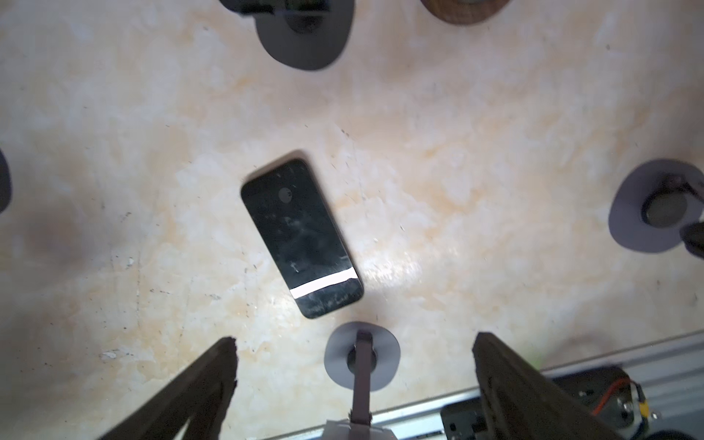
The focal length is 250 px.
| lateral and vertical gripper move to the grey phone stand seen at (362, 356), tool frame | 0.008 meters right; 0.142 meters down |
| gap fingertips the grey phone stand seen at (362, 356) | 0.173 meters |
